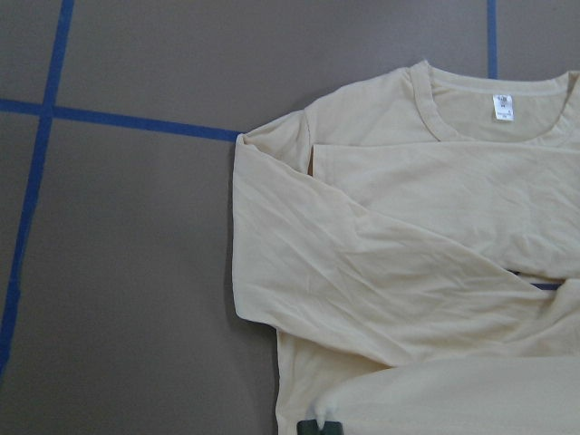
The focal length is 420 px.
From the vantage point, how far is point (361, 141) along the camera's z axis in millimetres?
381

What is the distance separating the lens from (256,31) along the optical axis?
0.383m

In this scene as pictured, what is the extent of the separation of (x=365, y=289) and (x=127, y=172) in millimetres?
222

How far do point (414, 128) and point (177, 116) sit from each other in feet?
0.704

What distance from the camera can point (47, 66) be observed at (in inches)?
13.69

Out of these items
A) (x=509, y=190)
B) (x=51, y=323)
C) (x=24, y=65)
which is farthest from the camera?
(x=509, y=190)

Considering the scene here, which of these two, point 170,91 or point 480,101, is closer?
point 170,91

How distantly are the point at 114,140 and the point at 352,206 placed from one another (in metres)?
0.208

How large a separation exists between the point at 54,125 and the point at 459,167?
0.353 m

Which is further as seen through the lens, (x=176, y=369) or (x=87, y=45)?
(x=87, y=45)

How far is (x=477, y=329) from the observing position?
0.371 meters

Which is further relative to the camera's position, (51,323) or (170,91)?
(170,91)

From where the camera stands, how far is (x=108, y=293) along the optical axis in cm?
33.1

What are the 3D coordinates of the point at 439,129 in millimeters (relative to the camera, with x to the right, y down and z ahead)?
(139, -85, 396)

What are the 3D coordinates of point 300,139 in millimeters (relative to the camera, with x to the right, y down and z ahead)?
(9, -71, 372)

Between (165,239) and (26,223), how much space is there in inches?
4.18

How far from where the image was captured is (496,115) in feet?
1.333

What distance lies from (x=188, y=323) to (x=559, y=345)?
32.9 cm

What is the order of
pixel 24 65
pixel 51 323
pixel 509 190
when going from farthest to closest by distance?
pixel 509 190 → pixel 24 65 → pixel 51 323

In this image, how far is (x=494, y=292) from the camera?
1.243 feet

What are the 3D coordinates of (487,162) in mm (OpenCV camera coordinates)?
(185, -54, 396)

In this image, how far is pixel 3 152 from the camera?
13.06 inches

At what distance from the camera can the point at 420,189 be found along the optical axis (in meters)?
0.383
